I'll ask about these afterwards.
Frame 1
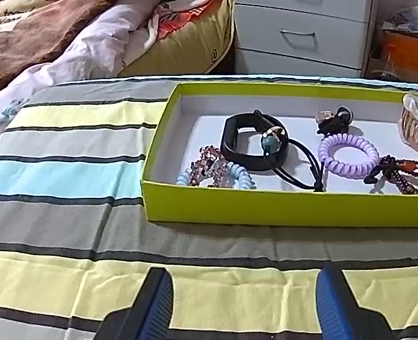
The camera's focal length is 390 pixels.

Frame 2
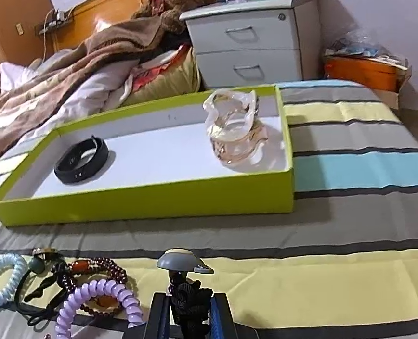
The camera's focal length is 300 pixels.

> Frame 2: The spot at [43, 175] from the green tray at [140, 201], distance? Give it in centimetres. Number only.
18.9
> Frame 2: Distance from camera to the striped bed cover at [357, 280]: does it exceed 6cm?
yes
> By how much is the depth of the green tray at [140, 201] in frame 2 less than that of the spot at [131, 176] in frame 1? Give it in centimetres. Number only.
11.1
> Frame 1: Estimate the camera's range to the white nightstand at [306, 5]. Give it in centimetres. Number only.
98.2
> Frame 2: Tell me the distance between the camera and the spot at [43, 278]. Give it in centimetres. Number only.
18.3
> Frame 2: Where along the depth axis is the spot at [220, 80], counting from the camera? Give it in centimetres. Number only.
108.6
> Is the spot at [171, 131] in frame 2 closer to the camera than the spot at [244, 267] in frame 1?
no
